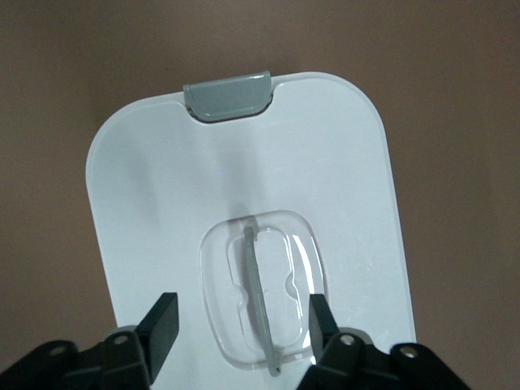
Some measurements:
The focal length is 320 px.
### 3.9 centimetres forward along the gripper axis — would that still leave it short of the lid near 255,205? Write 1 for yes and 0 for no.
1

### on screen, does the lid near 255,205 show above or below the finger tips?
above

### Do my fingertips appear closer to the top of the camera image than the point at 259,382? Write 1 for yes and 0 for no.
1

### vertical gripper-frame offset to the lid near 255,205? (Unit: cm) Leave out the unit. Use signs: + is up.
5.0

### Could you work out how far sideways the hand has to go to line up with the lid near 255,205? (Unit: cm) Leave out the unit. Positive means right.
0.5

